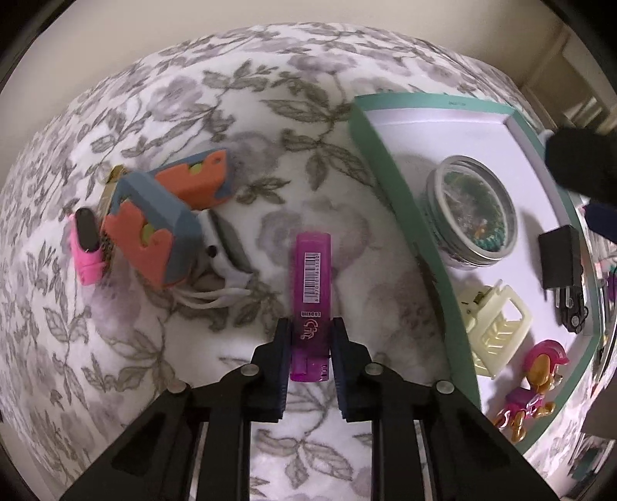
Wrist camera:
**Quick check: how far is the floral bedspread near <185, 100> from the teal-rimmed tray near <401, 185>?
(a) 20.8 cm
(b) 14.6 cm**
a

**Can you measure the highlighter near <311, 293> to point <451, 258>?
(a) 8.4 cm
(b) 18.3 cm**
a

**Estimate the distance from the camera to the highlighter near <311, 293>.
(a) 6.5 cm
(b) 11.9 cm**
b

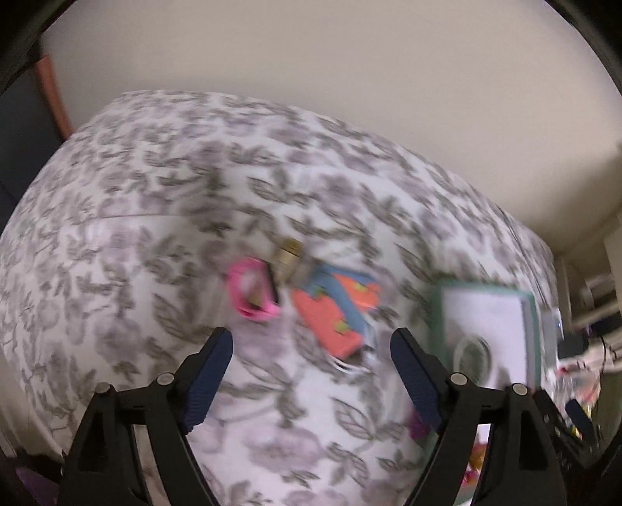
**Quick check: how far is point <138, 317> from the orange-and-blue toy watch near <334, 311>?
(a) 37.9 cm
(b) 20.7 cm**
b

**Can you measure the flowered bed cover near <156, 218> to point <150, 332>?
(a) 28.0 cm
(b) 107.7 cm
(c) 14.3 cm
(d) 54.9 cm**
c

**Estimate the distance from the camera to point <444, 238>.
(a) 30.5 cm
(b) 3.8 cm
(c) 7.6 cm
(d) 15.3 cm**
a

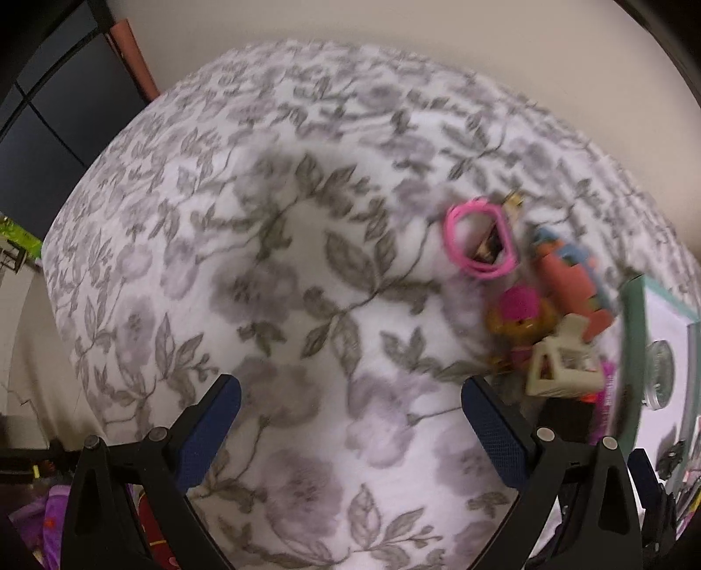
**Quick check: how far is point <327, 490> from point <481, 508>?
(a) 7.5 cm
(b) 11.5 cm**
b

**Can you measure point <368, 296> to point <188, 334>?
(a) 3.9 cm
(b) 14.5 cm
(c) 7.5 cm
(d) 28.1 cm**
b

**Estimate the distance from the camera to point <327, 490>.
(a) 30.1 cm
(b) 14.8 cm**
b

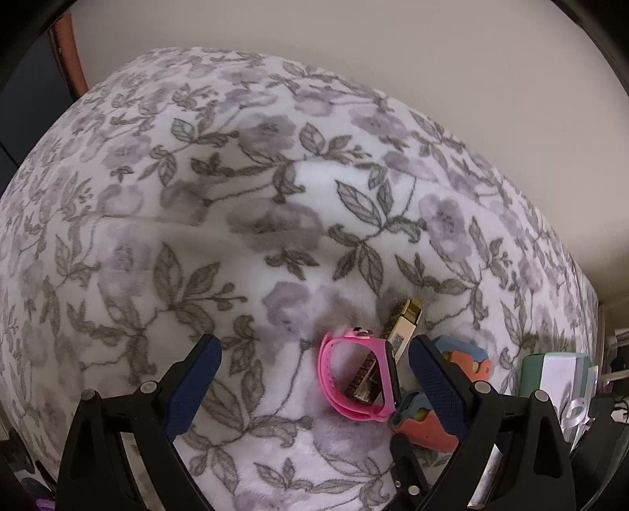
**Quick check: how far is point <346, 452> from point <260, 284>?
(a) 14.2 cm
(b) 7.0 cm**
a

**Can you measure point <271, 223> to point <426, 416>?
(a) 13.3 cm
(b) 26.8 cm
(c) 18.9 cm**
c

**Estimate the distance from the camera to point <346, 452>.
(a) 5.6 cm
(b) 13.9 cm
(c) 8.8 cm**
b

